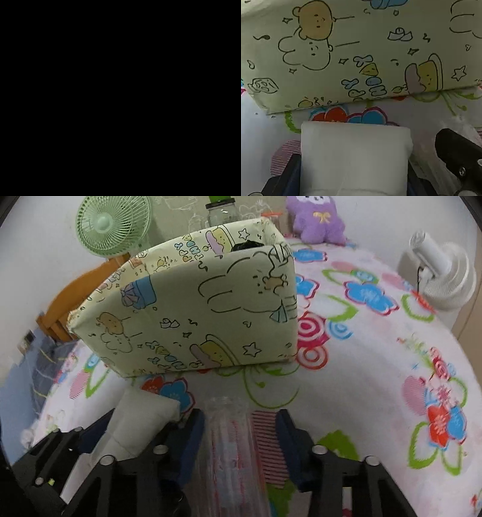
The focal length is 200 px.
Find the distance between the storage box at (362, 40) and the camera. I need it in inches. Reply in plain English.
Approximately 4.5 in.
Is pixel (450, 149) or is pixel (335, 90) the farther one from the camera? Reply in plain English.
Pixel (335, 90) is more distant.
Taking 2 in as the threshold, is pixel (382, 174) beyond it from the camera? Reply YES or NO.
YES
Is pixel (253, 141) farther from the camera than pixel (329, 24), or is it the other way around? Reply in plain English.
Probably pixel (253, 141).
